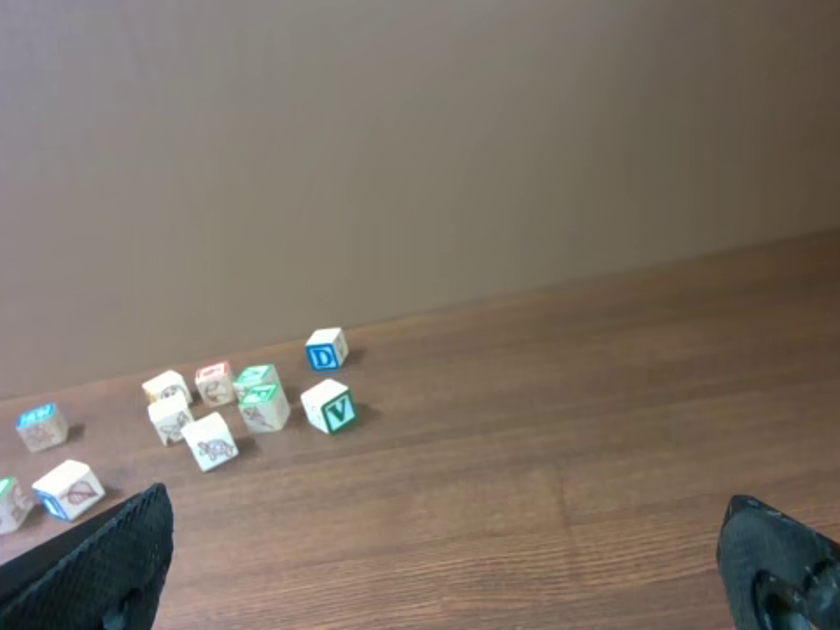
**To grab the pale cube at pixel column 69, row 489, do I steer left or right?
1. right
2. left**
2.

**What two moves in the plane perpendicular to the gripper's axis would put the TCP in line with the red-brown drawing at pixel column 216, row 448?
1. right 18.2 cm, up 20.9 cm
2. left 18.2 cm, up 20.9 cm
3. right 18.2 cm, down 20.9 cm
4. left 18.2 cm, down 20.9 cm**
4.

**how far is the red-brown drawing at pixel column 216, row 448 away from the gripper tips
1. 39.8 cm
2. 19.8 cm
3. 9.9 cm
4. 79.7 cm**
1.

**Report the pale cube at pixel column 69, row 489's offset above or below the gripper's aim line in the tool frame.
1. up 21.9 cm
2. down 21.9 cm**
2.

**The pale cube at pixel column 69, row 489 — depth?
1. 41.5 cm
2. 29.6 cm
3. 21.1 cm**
1.

